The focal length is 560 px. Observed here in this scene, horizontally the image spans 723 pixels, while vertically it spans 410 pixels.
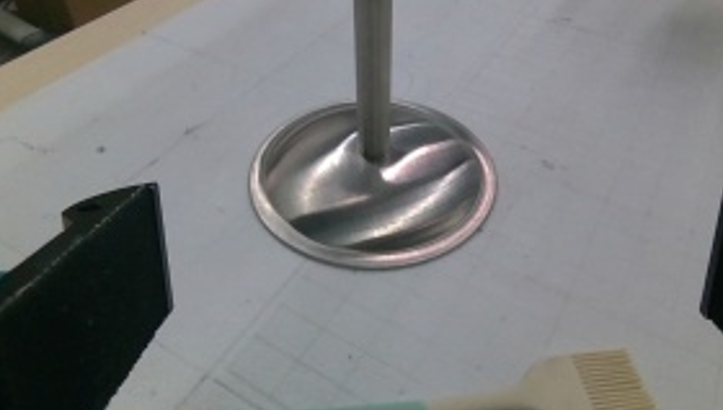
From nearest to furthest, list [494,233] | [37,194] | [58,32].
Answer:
[494,233] < [37,194] < [58,32]

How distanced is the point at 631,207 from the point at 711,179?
63 millimetres

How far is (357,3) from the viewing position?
259 millimetres

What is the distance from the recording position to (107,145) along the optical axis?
360 millimetres

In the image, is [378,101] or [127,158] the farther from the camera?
[127,158]

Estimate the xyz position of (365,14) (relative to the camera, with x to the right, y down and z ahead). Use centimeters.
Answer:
(0.2, -9.1, 26.0)

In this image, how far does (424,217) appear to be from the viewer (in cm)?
31.0

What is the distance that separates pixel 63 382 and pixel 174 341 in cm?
20.3

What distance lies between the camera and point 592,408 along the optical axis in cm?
23.4

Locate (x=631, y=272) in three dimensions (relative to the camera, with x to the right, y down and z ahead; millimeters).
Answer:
(140, 35, 288)

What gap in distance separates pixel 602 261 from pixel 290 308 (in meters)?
0.16

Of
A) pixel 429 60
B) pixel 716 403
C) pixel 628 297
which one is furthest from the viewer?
pixel 429 60

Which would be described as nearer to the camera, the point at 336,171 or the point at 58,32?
the point at 336,171

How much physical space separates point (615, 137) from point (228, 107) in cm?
26.4

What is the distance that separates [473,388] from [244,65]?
0.29m

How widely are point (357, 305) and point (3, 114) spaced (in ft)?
0.94

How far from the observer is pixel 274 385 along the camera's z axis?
24.7 cm

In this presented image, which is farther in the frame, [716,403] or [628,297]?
[628,297]

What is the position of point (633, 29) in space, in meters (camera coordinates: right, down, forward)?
(0.235, -0.152, 0.466)

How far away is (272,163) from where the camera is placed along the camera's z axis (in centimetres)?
34.0

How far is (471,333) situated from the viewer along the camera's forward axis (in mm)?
264

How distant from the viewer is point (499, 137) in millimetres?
364

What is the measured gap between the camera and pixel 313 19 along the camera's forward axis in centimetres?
47.8
